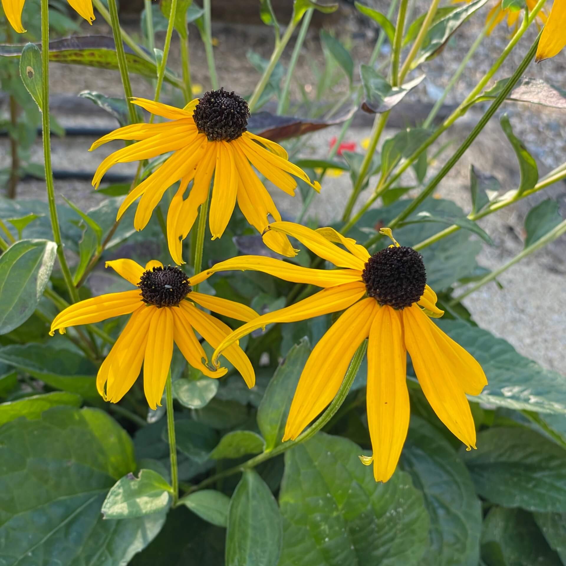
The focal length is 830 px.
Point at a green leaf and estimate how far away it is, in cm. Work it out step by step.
Location: (347, 509)
Opposite edges: (283, 478), (426, 548)
Apparent size = √((426 − 283)² + (548 − 478)²) = 159 px
Real size ≈ 4.5 cm
Distance from the camera = focal length × real size ÷ apparent size = 830 × 4.5 ÷ 159 = 23.5 cm
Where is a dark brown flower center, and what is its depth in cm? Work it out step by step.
Location: (395, 276)
Opposite edges: (361, 276), (425, 277)
Apparent size = √((425 − 361)² + (277 − 276)²) = 64 px
Real size ≈ 1.3 cm
Distance from the camera = focal length × real size ÷ apparent size = 830 × 1.3 ÷ 64 = 16.9 cm
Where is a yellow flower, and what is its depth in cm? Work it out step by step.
Location: (389, 332)
Opposite edges: (269, 226), (468, 448)
Apparent size = √((468 − 269)² + (448 − 226)²) = 298 px
Real size ≈ 6.2 cm
Distance from the camera = focal length × real size ÷ apparent size = 830 × 6.2 ÷ 298 = 17.3 cm
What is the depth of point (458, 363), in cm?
17.6
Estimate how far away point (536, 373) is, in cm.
25.0
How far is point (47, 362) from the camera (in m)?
0.271
